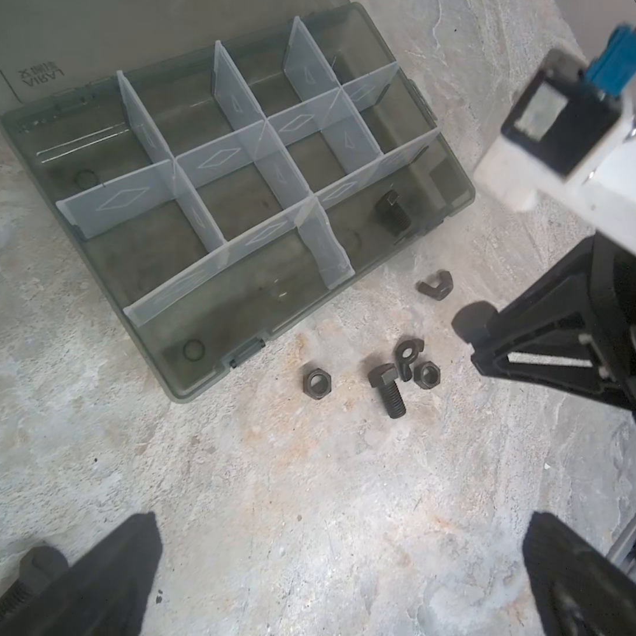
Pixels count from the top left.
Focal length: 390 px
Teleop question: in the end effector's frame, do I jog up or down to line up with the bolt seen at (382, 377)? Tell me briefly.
Shift down.

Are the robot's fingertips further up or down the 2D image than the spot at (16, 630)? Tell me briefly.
In the 2D image, the robot's fingertips appear further up.

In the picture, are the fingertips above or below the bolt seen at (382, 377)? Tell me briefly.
In the picture, the fingertips are below the bolt seen at (382, 377).

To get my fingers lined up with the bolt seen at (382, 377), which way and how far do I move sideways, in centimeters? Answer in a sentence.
Laterally, the bolt seen at (382, 377) lies away from the gripper tips by 3.5 cm right.

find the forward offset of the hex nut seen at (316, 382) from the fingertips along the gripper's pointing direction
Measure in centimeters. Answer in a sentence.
Counting only the direction the gripper points, the hex nut seen at (316, 382) is ahead of the jaw tips by 19.7 cm.

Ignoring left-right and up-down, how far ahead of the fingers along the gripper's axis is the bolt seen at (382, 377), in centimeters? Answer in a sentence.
Along the tool axis, the bolt seen at (382, 377) sits beyond the tool tip by 19.8 cm.

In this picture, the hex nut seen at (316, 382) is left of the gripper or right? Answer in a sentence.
In the photo, the hex nut seen at (316, 382) is found to the left of the gripper.

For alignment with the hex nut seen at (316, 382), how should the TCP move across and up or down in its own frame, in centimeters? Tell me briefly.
It's 1.9 cm left and 10.5 cm down.

